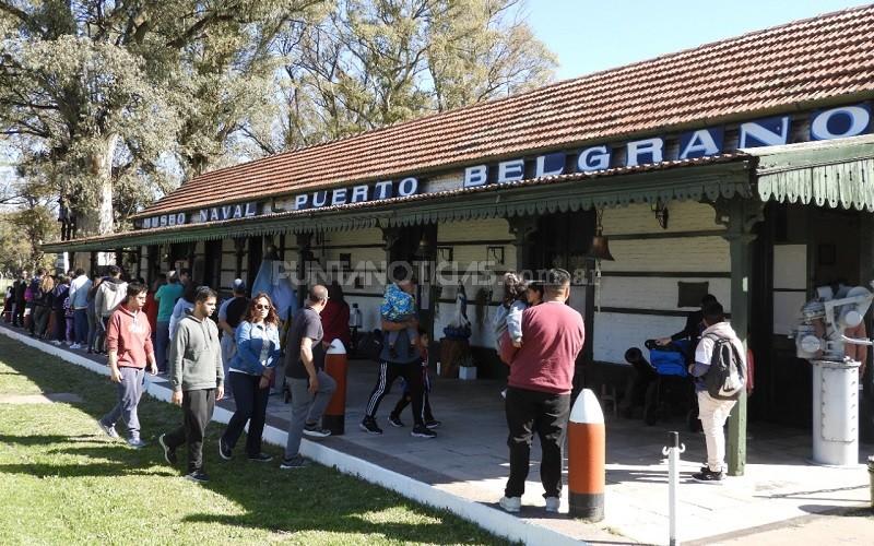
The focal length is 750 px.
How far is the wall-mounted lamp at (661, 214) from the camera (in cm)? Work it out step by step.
Edges: (653, 202), (667, 229)
Actual size ≈ 36.6 cm
Size in the image = sqrt((667 - 653)^2 + (229 - 202)^2) = 30 px
Distance = focal length * actual size / size in the image = 750 * 36.6 / 30 = 915.0 cm
